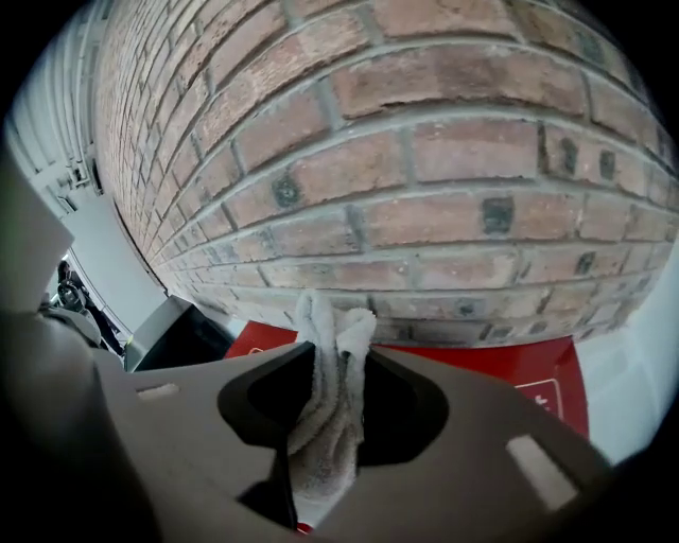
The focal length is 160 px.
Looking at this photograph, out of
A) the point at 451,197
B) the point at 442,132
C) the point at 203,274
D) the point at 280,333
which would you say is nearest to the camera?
the point at 442,132

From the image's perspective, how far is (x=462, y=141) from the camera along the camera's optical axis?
0.276 feet

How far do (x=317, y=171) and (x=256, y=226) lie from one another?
124 mm

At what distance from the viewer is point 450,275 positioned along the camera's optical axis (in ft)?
0.51

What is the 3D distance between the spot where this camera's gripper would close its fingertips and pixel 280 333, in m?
0.09

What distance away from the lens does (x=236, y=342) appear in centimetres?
17.8

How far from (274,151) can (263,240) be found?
12.4cm

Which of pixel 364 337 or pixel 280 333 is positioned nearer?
pixel 364 337

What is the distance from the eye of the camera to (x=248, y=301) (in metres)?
0.39

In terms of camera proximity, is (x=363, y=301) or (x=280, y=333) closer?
(x=280, y=333)

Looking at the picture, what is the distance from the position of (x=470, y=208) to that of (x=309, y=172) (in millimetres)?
152

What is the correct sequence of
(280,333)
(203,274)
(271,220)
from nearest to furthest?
(280,333), (271,220), (203,274)

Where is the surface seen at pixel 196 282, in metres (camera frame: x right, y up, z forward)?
(-0.536, -0.063, 0.501)

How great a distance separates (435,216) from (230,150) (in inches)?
9.34

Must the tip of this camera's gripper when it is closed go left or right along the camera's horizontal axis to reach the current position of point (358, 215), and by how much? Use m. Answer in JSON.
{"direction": "right", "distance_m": 0.028}

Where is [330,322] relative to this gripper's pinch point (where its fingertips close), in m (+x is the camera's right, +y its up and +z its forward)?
(0.003, 0.016, -0.006)

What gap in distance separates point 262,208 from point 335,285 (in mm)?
144

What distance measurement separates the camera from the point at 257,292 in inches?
13.07

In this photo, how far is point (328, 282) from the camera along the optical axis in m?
0.23

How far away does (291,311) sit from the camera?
32.8cm

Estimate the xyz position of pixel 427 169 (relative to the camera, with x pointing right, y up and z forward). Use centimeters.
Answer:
(7.3, 7.8, 10.8)

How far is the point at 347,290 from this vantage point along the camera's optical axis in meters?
0.23

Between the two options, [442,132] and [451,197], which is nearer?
[442,132]

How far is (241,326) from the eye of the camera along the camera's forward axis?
0.52 m

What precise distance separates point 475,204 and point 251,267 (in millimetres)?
331

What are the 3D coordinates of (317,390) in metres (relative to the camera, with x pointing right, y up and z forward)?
(-0.012, -0.083, 0.091)

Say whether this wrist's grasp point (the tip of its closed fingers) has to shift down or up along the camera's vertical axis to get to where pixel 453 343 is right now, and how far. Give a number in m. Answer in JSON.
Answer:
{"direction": "down", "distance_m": 0.078}
